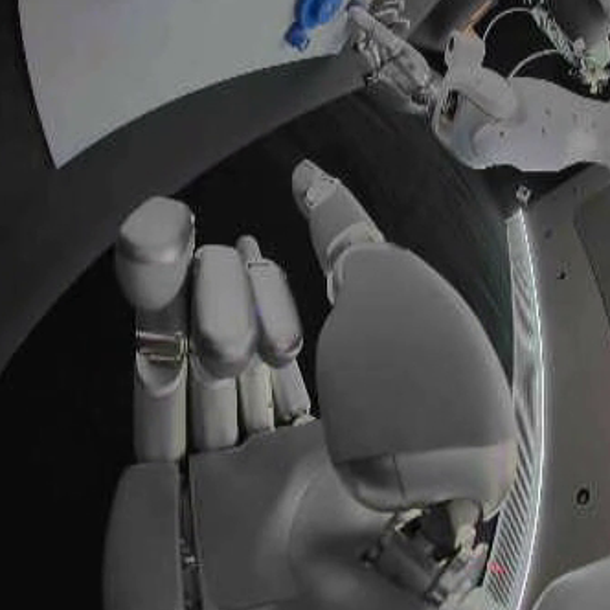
Which is at a greater distance from the camera, the spot at (397, 203) or the spot at (248, 24)?
Answer:
It's the spot at (397, 203).
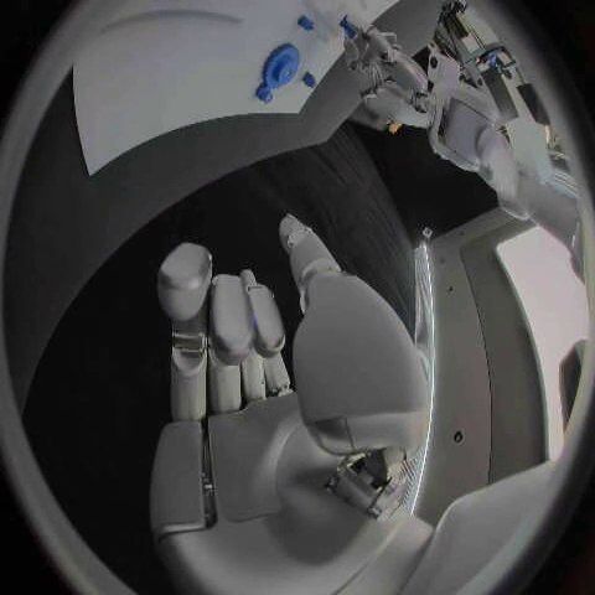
Which is at a greater distance from the camera, the spot at (312, 127) or the spot at (171, 158)?
Answer:
It's the spot at (312, 127).
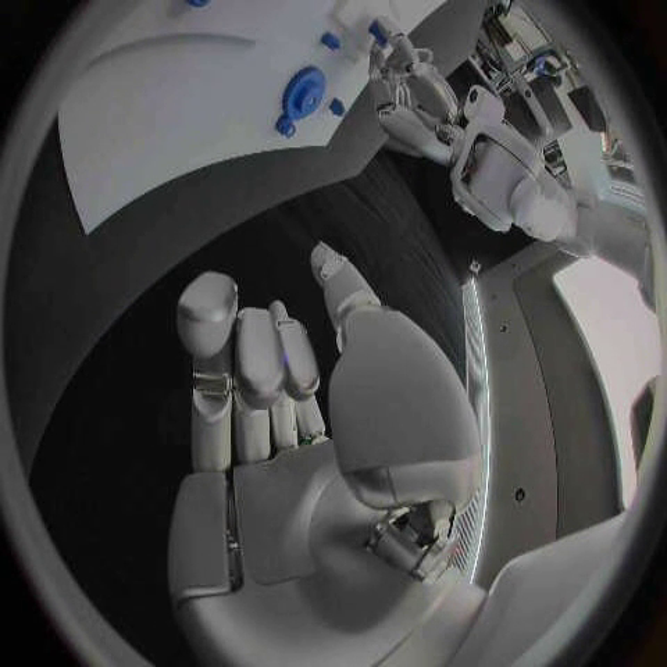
Which is at a greater distance from the camera, the spot at (371, 174) or the spot at (460, 285)?
Answer:
It's the spot at (460, 285).
